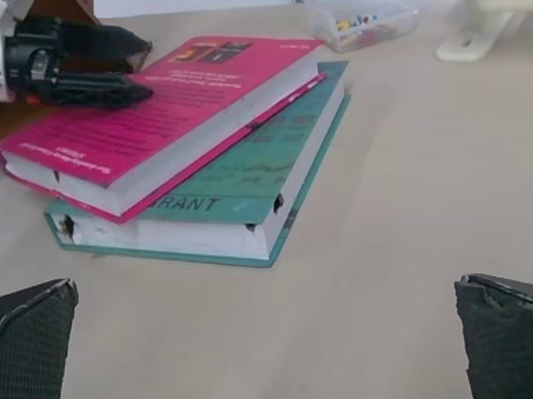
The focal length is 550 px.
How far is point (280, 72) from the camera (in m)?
0.411
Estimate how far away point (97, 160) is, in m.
0.350
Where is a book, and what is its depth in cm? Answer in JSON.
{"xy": [107, 162], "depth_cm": 34.5}
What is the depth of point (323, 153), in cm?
41.3
